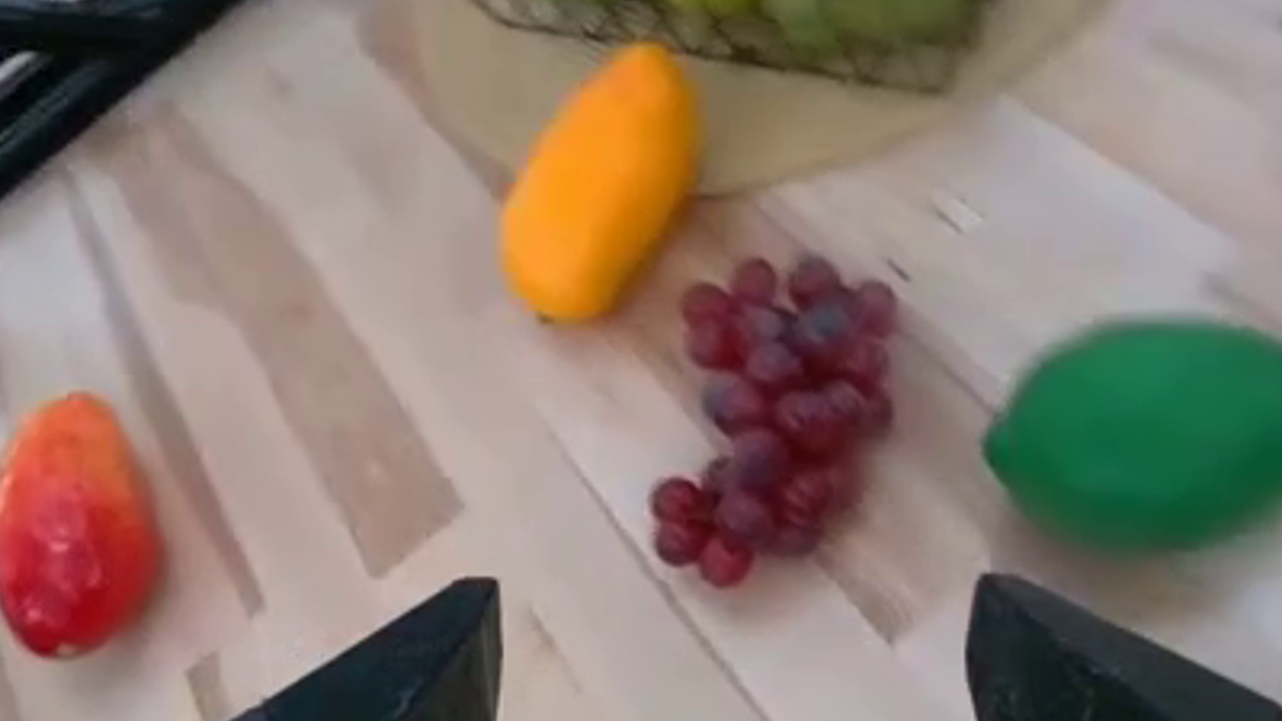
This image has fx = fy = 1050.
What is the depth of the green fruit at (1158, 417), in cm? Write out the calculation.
Real size ≈ 6.1 cm
Edges: (1158, 322), (1158, 549)
Size in the image = 549 − 322 = 227 px
Distance = focal length × real size / size in the image = 1050 × 6.1 / 227 = 28.2 cm
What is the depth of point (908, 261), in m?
0.39
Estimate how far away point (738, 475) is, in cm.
32.3
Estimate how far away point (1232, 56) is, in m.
0.38
